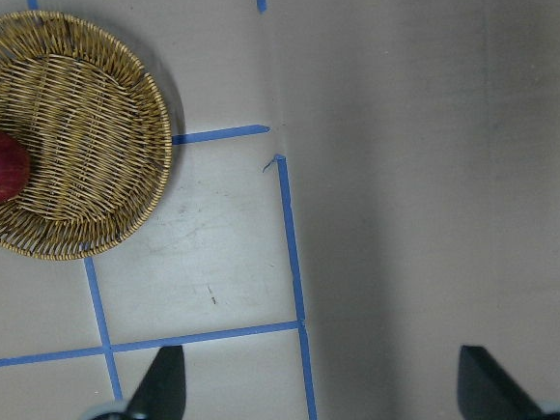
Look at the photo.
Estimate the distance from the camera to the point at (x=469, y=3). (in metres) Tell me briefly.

Looks like 0.480 m.

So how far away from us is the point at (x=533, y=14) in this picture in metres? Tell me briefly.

Looks like 0.485 m.

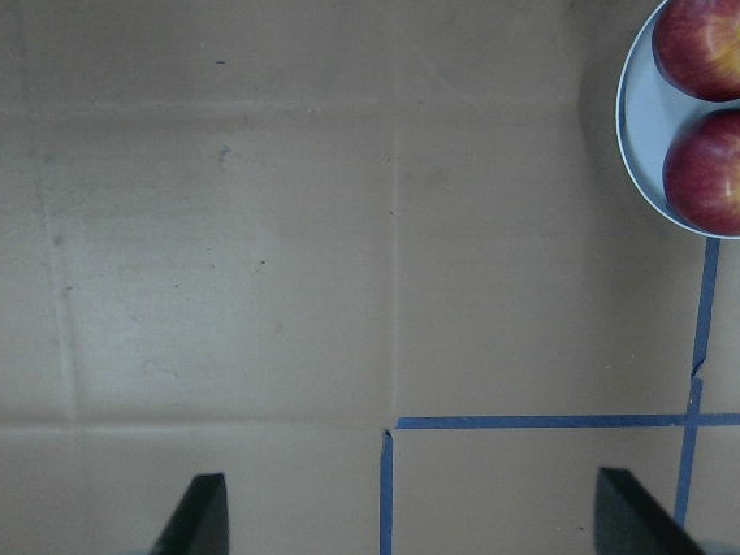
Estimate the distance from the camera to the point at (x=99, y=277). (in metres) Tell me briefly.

Looks like 0.443 m.

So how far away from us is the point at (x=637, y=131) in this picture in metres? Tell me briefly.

Looks like 0.415 m.

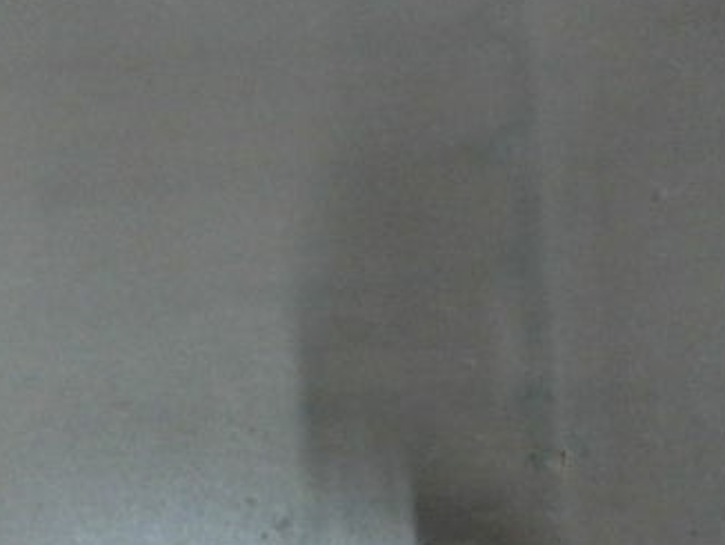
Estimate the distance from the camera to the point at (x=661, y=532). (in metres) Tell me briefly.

Looks like 0.169 m.

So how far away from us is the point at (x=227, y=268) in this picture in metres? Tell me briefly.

Looks like 0.172 m.

